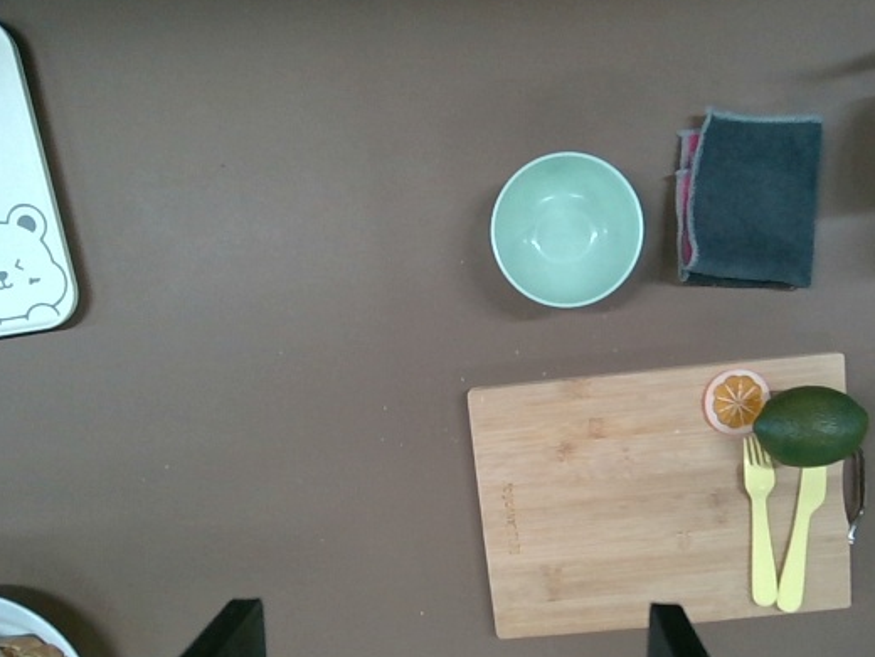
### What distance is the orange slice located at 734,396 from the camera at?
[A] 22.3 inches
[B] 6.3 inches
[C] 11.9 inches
[A] 22.3 inches

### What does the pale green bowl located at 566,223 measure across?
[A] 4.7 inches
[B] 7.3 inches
[A] 4.7 inches

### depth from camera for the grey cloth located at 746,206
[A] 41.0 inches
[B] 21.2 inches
[B] 21.2 inches

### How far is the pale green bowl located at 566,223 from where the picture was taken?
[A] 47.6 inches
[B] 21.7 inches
[B] 21.7 inches

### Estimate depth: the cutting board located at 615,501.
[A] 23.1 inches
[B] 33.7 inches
[A] 23.1 inches

